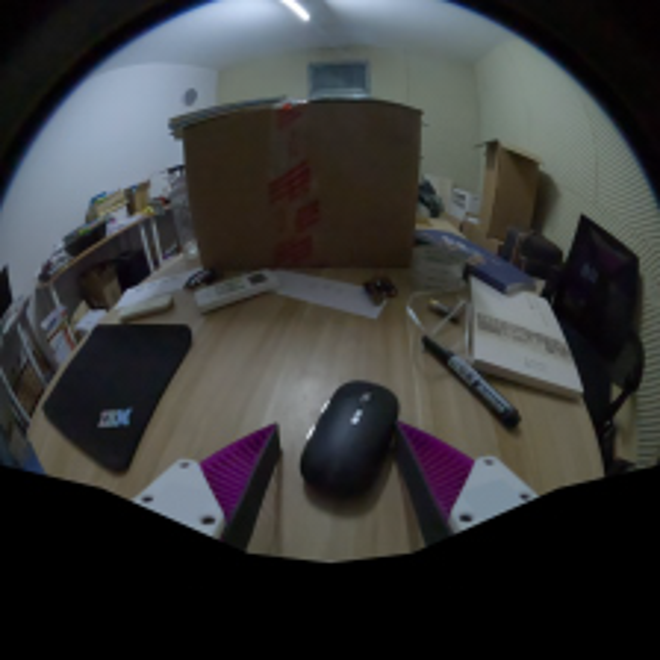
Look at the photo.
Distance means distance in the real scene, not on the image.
From point column 125, row 248 to point column 366, row 110 it is 2665 mm.
Of point column 178, row 195 and point column 160, row 187, the one farther from the camera is point column 160, row 187.
Point column 331, row 413 and point column 219, row 472 are 93 mm apart.
Depth-wise, of point column 331, row 413 and point column 366, row 110, the nearer is point column 331, row 413.
In camera coordinates, point column 355, row 213 has a depth of 394 mm.
From the camera's viewpoint, the farther of point column 125, row 248 and point column 219, row 472 is point column 125, row 248.
